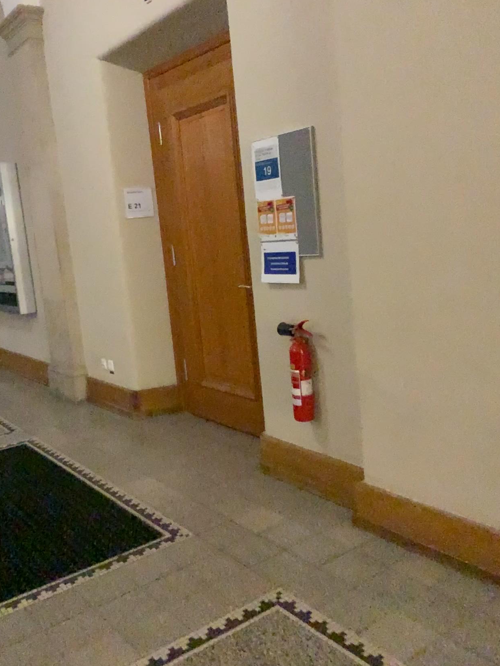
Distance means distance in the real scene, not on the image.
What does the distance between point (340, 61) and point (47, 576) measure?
247cm

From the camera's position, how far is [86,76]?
4667mm

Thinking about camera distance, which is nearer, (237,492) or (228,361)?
(237,492)

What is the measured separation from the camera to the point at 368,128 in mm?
2580

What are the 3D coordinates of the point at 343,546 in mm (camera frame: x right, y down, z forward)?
(402, 914, 2806)

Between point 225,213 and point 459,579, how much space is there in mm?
2572

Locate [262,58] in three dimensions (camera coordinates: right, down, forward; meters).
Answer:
(0.06, -1.36, 3.16)

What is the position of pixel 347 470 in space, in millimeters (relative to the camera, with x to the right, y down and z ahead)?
(467, 664, 3148)

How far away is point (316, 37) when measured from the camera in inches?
112

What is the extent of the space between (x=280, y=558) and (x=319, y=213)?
61.6 inches

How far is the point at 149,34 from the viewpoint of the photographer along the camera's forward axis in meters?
4.03

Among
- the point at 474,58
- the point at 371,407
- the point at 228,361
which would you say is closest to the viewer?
the point at 474,58

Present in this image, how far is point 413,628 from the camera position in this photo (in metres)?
2.23

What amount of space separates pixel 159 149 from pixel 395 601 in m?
3.54

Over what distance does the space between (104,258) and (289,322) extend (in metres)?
2.15

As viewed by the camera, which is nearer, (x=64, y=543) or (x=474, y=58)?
(x=474, y=58)

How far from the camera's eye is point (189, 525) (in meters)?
3.11

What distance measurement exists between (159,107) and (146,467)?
259 cm

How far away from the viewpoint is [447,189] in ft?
7.63

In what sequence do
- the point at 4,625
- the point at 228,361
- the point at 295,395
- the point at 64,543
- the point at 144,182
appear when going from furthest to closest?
the point at 144,182, the point at 228,361, the point at 295,395, the point at 64,543, the point at 4,625

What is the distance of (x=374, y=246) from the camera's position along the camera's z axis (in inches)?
104

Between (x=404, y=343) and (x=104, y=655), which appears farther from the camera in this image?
(x=404, y=343)

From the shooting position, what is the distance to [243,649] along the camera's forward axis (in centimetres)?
218
